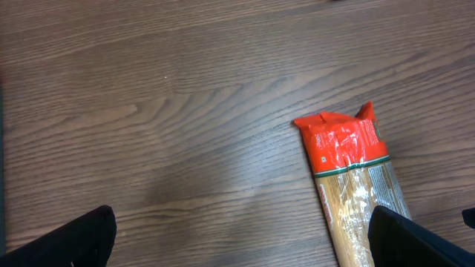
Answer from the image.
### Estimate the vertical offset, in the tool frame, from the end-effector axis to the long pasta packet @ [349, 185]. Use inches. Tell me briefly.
Move 3.3 in down.

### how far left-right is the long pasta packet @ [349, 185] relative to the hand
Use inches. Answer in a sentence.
The lateral offset of the long pasta packet @ [349, 185] from the gripper fingertips is 4.6 in right.

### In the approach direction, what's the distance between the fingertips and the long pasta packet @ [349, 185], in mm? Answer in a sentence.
Depth-wise, along the approach, the long pasta packet @ [349, 185] lies in front of the fingers by 130 mm.

